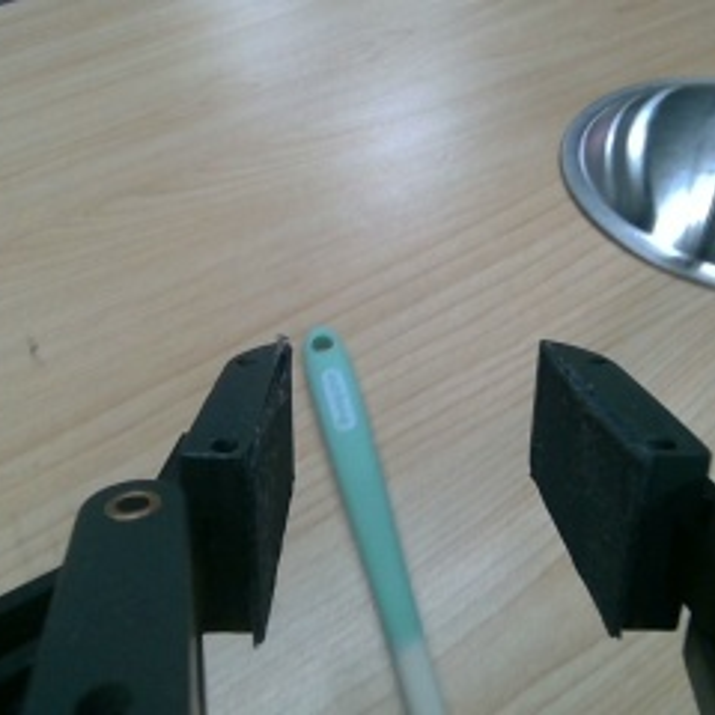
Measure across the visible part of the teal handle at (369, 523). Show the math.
True span ≈ 1.3 cm
Opposite edges: (348, 530), (394, 517)
Span in the image = √((394 − 348)² + (530 − 517)²) = 48 px
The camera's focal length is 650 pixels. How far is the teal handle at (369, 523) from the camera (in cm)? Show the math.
Depth = focal length × true span ÷ span in the image = 650 × 1.3 ÷ 48 = 17.6 cm
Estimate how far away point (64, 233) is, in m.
0.27
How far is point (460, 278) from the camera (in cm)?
24.4
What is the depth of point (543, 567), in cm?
17.7
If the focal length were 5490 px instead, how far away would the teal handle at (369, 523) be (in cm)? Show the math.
Depth = focal length × true span ÷ span in the image = 5490 × 1.3 ÷ 48 = 148.7 cm
